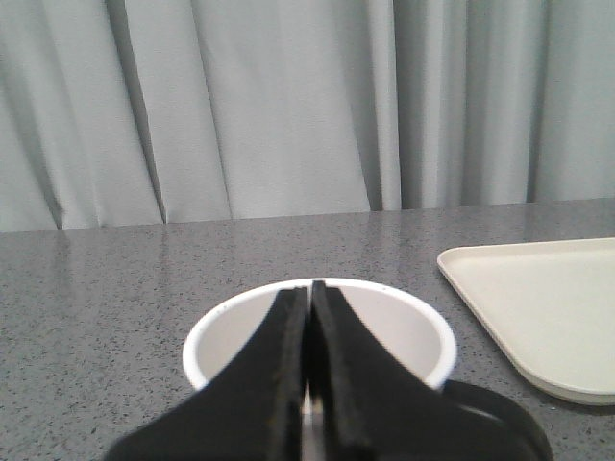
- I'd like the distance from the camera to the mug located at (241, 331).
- 20.2 cm.
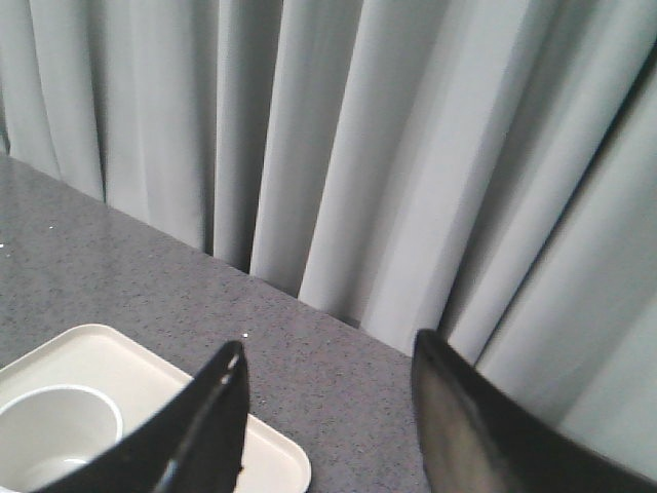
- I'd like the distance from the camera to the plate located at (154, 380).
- 52.8 cm.
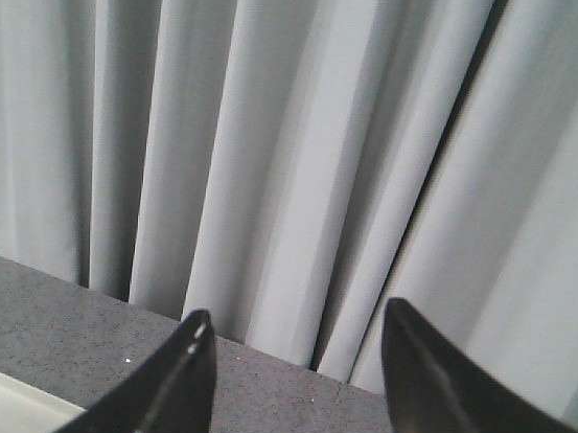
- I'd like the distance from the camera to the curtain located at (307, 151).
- 59.4 cm.
